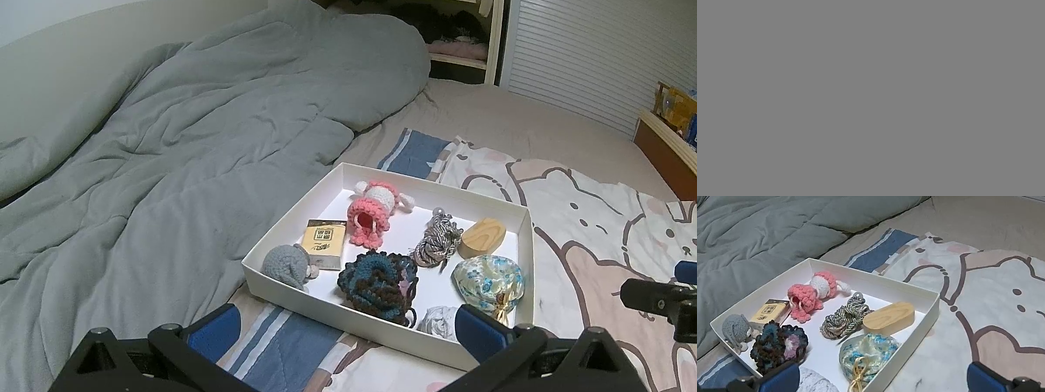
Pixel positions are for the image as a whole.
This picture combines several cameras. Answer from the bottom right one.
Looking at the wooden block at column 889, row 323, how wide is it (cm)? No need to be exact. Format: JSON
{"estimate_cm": 5}
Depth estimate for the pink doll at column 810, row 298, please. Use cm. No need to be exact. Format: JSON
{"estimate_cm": 44}
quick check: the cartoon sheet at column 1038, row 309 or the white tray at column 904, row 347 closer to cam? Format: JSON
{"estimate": "white tray"}
